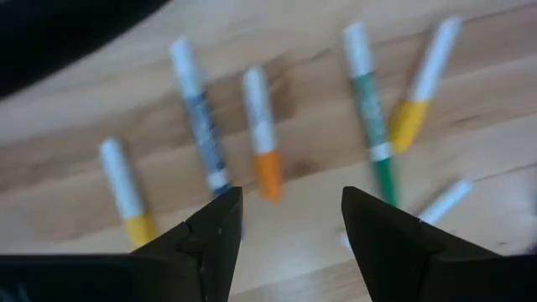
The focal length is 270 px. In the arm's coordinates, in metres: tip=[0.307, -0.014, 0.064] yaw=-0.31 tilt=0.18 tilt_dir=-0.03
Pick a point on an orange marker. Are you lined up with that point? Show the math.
Orange marker: pixel (264, 138)
Going straight down, the gripper lands at: (268, 153)
Error right in the image ≈ -0.003 m
Error up in the image ≈ 0.010 m
Image right, in the arm's axes = (cos(yaw), sin(yaw)) = (cos(-0.31), sin(-0.31)) = (0.952, -0.305)
Image up, in the arm's axes = (-sin(yaw), cos(yaw)) = (0.305, 0.952)
Move = error right × image right + error up × image up = -0.003 × (0.952, -0.305) + 0.010 × (0.305, 0.952) = (0.000, 0.010) m
Goal = tip + move = (0.307, -0.014) + (0.000, 0.010) = (0.307, -0.004) m
Distance to move = √(0.000² + 0.010²) = 0.010 m
Lined up (within 0.02 m)? 0.010 < 0.02, so yes
